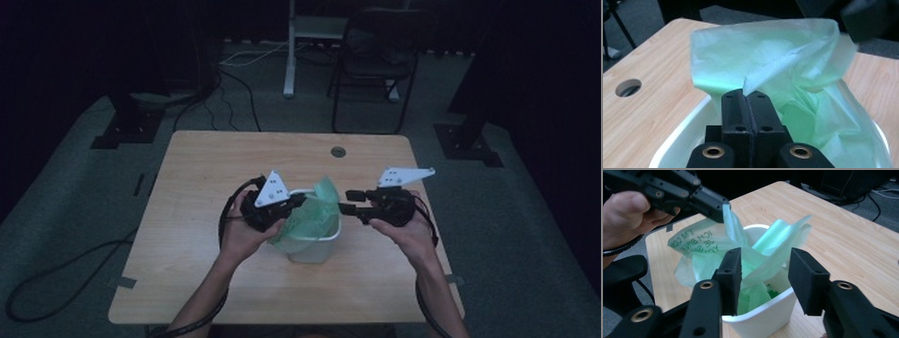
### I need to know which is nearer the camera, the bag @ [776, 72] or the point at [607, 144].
The bag @ [776, 72] is closer to the camera.

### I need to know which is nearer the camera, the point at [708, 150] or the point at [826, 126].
The point at [708, 150] is closer to the camera.

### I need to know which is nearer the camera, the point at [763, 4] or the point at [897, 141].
The point at [897, 141] is closer to the camera.

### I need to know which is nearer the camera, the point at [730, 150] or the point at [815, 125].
The point at [730, 150] is closer to the camera.

